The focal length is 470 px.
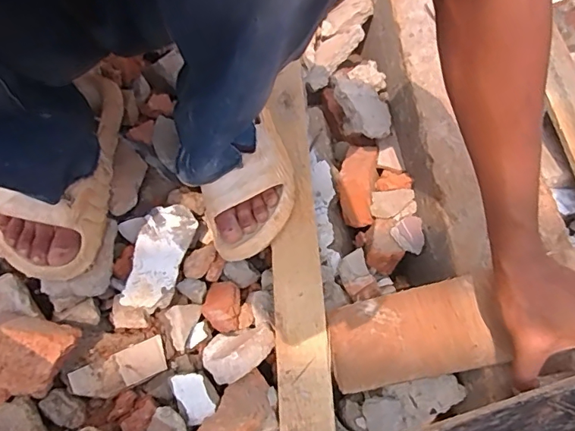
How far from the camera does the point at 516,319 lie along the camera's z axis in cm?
40.8

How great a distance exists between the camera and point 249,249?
0.545 m

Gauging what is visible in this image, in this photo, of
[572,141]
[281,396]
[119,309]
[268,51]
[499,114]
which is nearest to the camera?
[268,51]

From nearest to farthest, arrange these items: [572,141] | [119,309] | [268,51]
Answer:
[268,51]
[119,309]
[572,141]

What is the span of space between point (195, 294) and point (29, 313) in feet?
0.594

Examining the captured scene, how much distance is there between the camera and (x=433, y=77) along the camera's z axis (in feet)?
2.163

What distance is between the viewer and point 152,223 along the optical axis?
57.4 centimetres

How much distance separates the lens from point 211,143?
43.2cm

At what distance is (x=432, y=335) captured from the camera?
495 mm

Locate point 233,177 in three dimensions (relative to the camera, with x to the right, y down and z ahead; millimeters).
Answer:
(-64, -44, 548)

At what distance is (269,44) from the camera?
1.022 feet

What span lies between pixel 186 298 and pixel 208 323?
4.2cm

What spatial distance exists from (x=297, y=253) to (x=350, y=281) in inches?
3.58

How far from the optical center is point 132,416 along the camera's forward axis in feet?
1.653

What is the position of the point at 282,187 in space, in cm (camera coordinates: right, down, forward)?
(-0.6, -3.3, 55.6)

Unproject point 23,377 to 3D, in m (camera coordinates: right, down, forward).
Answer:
(-0.267, 0.164, 0.471)

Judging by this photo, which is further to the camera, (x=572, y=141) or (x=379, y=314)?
(x=572, y=141)

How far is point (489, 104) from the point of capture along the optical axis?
36.5 centimetres

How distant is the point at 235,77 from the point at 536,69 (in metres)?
0.222

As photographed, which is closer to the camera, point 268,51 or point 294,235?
point 268,51

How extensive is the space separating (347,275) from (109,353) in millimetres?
301

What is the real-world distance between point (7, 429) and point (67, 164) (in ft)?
0.890

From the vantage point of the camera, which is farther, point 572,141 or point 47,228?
point 572,141
